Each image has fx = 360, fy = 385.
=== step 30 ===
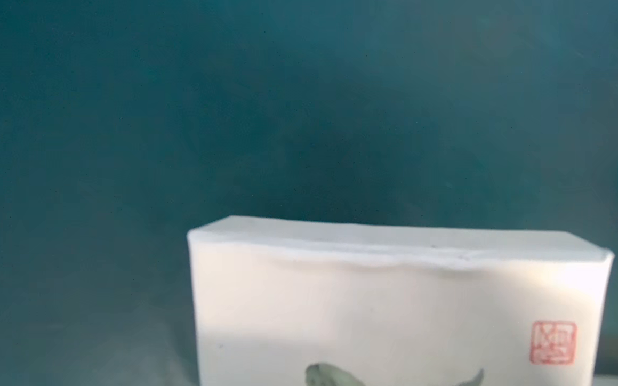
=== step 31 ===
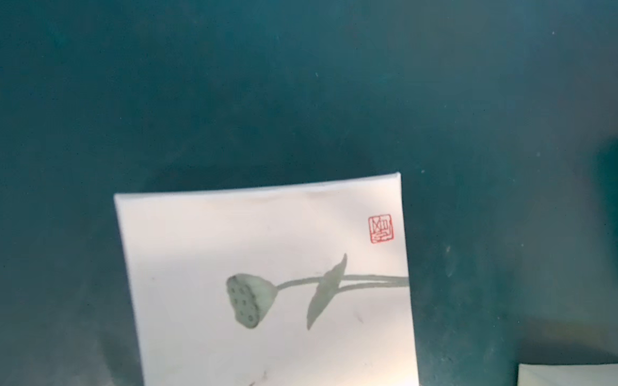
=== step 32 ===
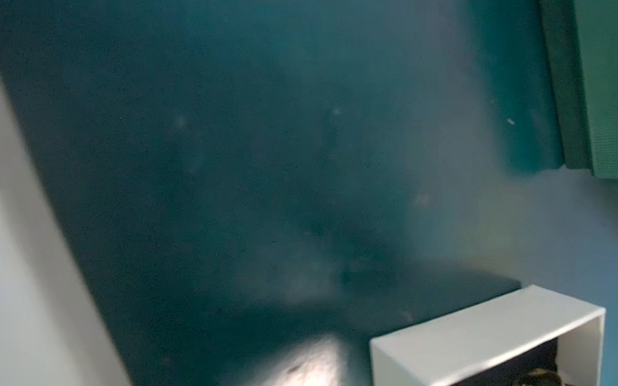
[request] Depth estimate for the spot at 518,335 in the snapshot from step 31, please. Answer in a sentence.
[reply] The picture puts the spot at 518,335 in the snapshot from step 31 at a depth of 5.9 inches.
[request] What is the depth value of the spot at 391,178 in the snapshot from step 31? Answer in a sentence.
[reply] The distance between the camera and the spot at 391,178 in the snapshot from step 31 comes out to 5.6 inches.
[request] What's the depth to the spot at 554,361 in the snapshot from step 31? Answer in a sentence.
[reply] The distance between the camera and the spot at 554,361 in the snapshot from step 31 comes out to 6.0 inches.
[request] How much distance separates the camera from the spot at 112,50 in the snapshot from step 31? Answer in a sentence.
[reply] The depth of the spot at 112,50 in the snapshot from step 31 is 5.2 inches.
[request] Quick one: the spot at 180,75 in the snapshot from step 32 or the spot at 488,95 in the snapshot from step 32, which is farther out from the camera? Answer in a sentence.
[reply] Seen from the camera, of the spot at 488,95 in the snapshot from step 32 and the spot at 180,75 in the snapshot from step 32 the further one is the spot at 488,95 in the snapshot from step 32.
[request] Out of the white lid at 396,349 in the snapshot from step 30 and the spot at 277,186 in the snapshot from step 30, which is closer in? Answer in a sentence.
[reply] In the depth comparison of the white lid at 396,349 in the snapshot from step 30 and the spot at 277,186 in the snapshot from step 30, the closer one is the white lid at 396,349 in the snapshot from step 30.
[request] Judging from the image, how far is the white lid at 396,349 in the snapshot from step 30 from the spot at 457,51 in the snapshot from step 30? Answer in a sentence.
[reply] Going straight from the white lid at 396,349 in the snapshot from step 30 to the spot at 457,51 in the snapshot from step 30 covers 5.6 inches.
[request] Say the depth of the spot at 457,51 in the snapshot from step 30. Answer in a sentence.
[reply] The spot at 457,51 in the snapshot from step 30 has a depth from the camera of 6.3 inches.
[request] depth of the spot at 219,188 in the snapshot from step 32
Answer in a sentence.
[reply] In camera coordinates, the spot at 219,188 in the snapshot from step 32 has a depth of 3.8 inches.
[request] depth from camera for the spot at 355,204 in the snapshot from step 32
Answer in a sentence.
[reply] Relative to the camera, the spot at 355,204 in the snapshot from step 32 sits at a depth of 4.3 inches.
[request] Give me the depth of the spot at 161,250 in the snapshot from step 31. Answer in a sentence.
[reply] The spot at 161,250 in the snapshot from step 31 is at a depth of 5.1 inches.
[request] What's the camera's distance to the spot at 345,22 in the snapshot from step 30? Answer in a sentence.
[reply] The spot at 345,22 in the snapshot from step 30 has a depth from the camera of 6.3 inches.
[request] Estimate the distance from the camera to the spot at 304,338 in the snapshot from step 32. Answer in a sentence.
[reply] The spot at 304,338 in the snapshot from step 32 is at a depth of 4.3 inches.
